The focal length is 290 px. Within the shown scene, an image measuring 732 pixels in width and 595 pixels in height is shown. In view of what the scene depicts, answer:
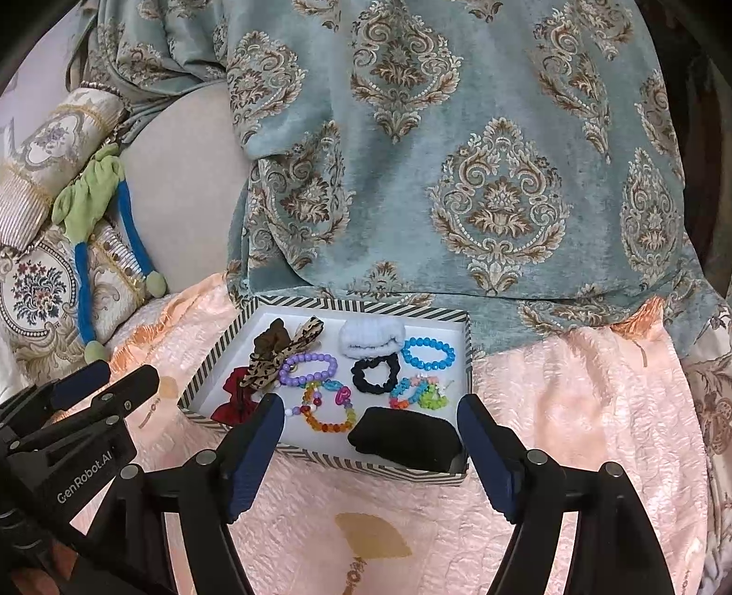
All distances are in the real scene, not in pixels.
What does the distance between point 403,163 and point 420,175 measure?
0.106 ft

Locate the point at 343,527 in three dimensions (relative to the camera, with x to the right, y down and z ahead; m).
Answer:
(-0.020, 0.200, 0.194)

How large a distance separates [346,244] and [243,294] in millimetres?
208

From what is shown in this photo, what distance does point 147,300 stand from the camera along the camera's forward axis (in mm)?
656

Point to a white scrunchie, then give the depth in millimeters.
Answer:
[372,341], 350 millimeters

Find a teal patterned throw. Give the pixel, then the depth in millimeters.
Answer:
(458,179), 381 millimeters

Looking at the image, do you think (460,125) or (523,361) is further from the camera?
(460,125)

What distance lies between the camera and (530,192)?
1.153 feet

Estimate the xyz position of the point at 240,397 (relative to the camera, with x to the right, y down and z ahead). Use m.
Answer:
(-0.148, 0.115, 0.302)

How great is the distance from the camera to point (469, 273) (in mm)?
402

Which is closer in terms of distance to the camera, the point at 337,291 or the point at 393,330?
the point at 393,330

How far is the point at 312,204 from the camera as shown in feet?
1.527

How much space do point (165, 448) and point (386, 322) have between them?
0.319m

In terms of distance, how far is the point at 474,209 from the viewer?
1.263ft

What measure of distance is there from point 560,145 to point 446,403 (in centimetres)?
38.5

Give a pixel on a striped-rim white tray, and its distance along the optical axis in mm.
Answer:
[468, 348], 330 mm

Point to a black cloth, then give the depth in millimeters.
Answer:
(406, 439), 237 millimeters

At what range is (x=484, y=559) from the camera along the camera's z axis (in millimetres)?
148

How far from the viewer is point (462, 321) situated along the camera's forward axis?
14.93 inches

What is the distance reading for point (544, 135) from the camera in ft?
1.017

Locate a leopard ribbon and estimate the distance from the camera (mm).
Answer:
[282, 352], 357 mm

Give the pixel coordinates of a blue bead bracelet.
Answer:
(428, 352)
